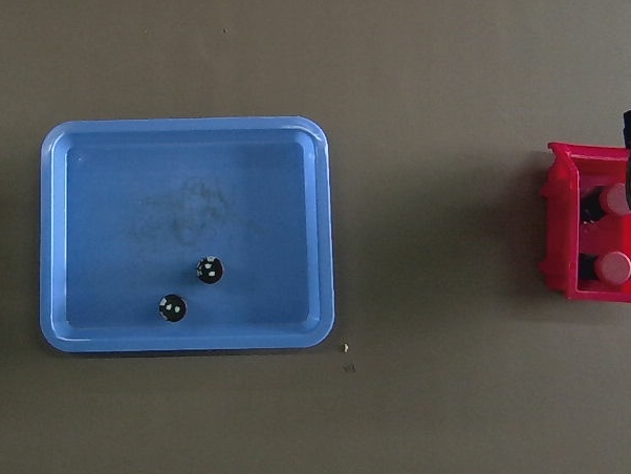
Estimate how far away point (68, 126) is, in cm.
84.3
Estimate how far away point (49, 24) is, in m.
0.882
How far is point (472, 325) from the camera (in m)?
0.839
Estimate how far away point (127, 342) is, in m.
0.810
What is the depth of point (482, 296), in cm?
84.2
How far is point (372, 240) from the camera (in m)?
0.848
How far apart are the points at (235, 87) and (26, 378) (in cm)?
42.3
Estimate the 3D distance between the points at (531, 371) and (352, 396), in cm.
21.2
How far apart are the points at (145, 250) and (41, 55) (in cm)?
27.1
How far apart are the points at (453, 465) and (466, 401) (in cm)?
7.3
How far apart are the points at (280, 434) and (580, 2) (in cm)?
63.6
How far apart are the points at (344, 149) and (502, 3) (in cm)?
26.7
